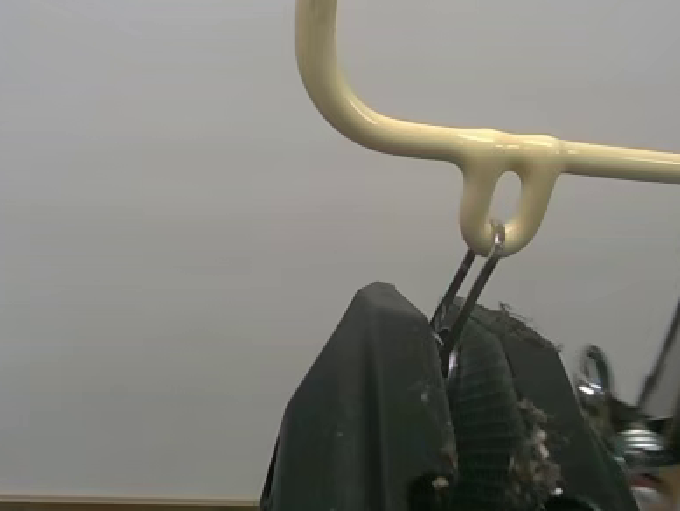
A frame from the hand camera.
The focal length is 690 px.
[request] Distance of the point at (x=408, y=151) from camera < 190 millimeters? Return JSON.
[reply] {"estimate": true}
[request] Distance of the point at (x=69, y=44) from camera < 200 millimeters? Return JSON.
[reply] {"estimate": false}
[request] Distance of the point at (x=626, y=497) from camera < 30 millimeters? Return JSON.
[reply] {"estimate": false}
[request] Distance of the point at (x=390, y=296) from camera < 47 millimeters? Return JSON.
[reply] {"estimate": false}
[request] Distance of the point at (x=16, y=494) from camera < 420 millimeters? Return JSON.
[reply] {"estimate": false}
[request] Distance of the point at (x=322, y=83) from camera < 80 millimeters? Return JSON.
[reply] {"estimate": false}
